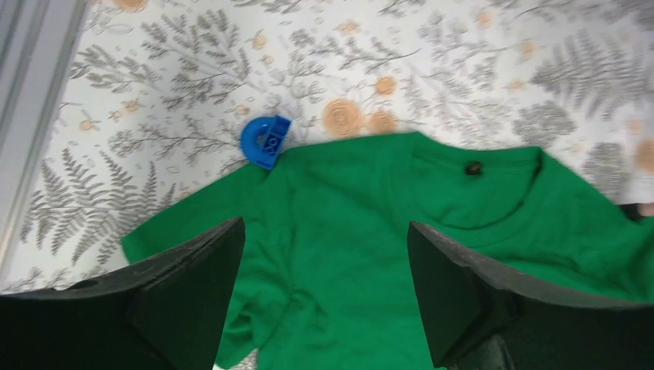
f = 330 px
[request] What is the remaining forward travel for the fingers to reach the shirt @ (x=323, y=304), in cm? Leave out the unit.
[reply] 3.2
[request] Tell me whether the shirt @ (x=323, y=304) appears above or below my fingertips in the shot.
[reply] below
